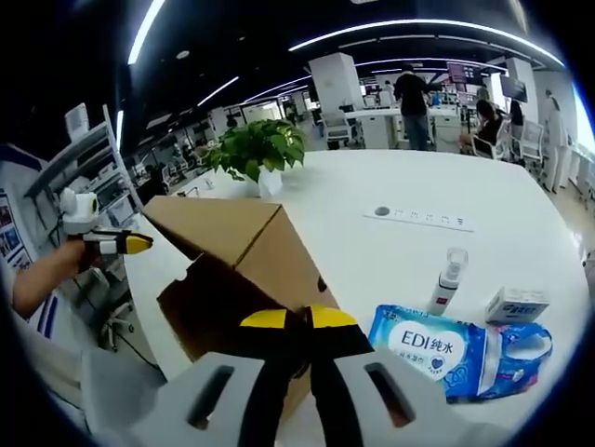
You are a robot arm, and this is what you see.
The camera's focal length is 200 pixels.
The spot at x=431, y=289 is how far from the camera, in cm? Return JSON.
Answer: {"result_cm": 25.6}
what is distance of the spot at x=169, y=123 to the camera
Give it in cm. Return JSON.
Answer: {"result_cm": 499.2}
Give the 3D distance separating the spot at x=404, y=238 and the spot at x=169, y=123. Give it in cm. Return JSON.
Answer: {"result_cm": 731.4}
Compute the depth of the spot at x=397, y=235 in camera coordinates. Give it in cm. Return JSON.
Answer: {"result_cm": 39.0}
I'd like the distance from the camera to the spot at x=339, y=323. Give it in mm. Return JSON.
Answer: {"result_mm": 84}
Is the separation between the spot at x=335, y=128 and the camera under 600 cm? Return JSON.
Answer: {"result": true}
